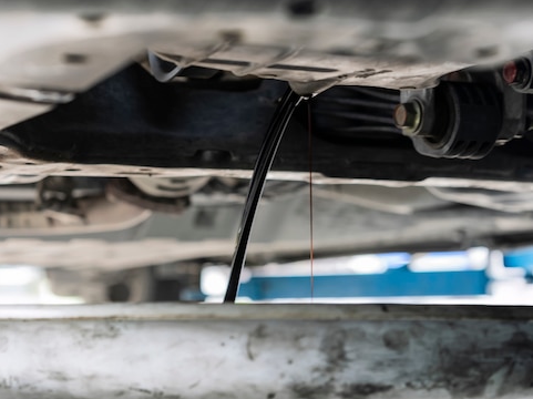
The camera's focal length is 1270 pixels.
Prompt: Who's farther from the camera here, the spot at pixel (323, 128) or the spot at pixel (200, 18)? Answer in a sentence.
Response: The spot at pixel (323, 128) is deeper.

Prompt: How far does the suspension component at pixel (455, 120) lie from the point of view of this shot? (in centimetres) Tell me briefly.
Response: 118.8 cm, roughly.

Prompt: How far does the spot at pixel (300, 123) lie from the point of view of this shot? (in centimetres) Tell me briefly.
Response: Depth: 134.4 cm.

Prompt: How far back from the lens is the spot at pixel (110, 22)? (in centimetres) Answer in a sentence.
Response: It's about 79.2 cm away.

